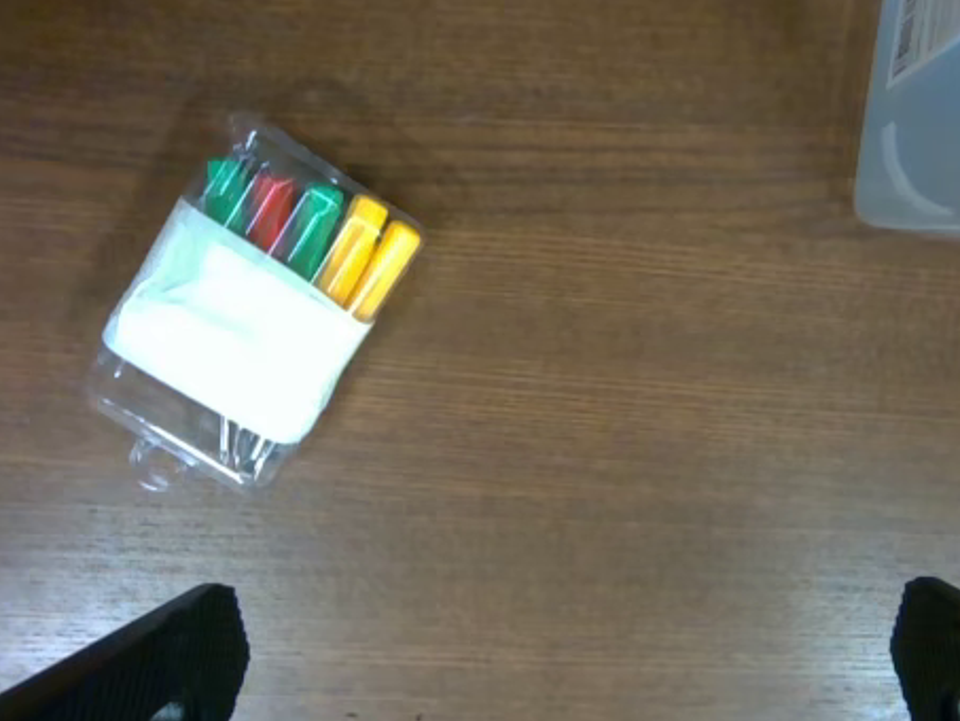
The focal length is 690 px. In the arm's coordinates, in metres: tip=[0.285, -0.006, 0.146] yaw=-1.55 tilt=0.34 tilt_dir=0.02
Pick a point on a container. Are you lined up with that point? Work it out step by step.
Container: pixel (240, 323)
Where the gripper would land: (570, 417)
Gap right in the picture ≈ -0.104 m
Gap up in the picture ≈ 0.034 m
Picture right, in the arm's axes = (cos(yaw), sin(yaw)) = (cos(-1.55), sin(-1.55)) = (0.021, -1.000)
Picture up, in the arm's axes = (-sin(yaw), cos(yaw)) = (1.000, 0.021)
Move = gap right × picture right + gap up × picture up = -0.104 × (0.021, -1.000) + 0.034 × (1.000, 0.021) = (0.032, 0.105) m
Goal = tip + move = (0.285, -0.006) + (0.032, 0.105) = (0.317, 0.099) m
Distance to move = √(0.032² + 0.105²) = 0.110 m
Lined up (within 0.02 m)? 0.110 ≥ 0.02, so no
